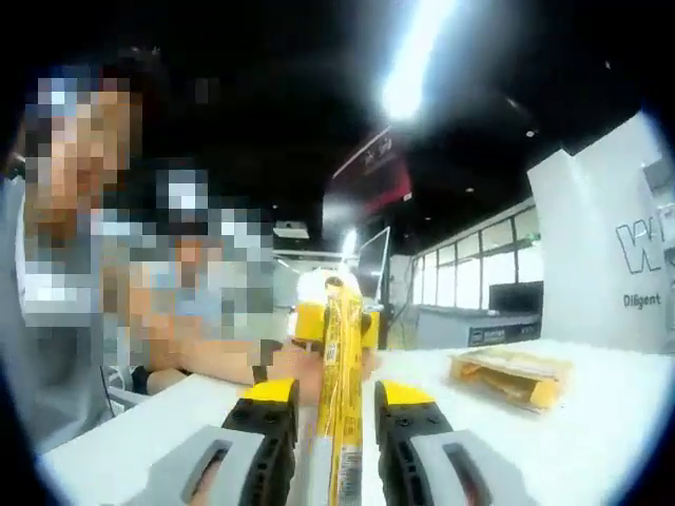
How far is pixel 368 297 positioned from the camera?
0.710m

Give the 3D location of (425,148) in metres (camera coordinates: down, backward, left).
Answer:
(-1.398, -2.050, -0.971)

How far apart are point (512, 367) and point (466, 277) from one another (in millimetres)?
4344

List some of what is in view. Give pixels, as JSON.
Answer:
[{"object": "white wall panel", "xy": [606, 258]}]

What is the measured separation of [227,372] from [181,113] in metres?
2.598

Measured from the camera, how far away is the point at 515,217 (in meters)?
2.648

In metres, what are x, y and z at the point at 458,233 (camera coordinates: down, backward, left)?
(-0.837, -4.132, -2.519)

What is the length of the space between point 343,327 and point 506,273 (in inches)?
151.64

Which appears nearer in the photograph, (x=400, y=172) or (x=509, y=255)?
(x=400, y=172)

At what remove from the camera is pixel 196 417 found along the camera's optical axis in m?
0.176

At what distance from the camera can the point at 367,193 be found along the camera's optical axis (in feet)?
2.319

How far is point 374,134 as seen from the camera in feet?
2.194

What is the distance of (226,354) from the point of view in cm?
29.6

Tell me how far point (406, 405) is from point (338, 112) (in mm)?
2316

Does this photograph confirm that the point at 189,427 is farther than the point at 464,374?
No

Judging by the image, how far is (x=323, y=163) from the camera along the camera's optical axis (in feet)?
8.257

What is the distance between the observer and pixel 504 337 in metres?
1.689

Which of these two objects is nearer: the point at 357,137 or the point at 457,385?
the point at 457,385
